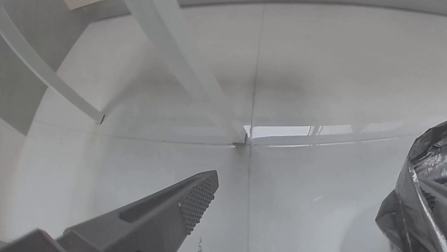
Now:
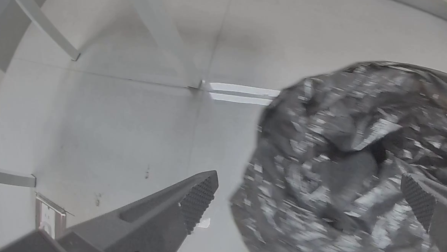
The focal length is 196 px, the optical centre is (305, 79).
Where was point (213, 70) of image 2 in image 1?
[256, 115]
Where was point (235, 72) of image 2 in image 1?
[281, 118]
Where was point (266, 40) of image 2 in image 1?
[306, 77]
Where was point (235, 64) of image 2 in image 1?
[279, 109]
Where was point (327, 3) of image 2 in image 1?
[358, 28]
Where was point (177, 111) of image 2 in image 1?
[224, 170]
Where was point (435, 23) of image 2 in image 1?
out of view
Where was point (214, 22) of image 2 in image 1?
[247, 66]
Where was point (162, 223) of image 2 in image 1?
on the gripper
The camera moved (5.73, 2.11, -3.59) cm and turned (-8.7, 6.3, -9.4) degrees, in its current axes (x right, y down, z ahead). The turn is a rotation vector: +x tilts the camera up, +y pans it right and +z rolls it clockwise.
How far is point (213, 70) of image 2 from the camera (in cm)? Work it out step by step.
Match in image 1: (256, 115)
Lens distortion: too large to triangulate
Estimated depth ≈ 40.7 cm
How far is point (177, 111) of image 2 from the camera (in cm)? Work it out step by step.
Match in image 1: (224, 170)
Lens distortion: too large to triangulate
Estimated depth ≈ 35.0 cm
